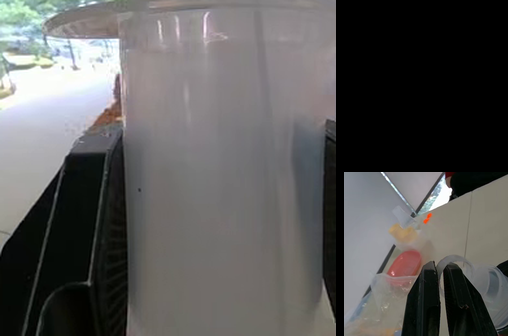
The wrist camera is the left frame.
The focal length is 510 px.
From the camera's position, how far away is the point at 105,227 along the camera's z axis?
7.3 cm

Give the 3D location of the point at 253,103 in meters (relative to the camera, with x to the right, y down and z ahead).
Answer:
(0.013, -0.010, 0.079)

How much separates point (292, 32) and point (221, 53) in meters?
0.01

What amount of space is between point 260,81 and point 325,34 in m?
0.01

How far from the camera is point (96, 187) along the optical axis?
77 mm

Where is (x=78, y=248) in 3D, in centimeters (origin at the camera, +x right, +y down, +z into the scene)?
(-1.1, 1.0, 6.6)

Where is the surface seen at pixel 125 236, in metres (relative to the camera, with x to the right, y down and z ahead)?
(-0.007, 0.011, 0.087)

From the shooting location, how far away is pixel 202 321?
86mm

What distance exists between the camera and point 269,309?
0.279 feet

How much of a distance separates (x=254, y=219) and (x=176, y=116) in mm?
20

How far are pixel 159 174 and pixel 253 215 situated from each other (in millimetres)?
16

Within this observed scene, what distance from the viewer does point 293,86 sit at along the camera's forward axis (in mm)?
80

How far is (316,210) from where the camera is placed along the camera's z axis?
0.09 m

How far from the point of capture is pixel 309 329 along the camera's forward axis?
0.09 meters

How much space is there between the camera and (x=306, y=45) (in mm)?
79

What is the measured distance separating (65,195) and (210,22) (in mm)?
34

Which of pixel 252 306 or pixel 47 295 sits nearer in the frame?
pixel 47 295

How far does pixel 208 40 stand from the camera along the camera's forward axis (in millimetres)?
77
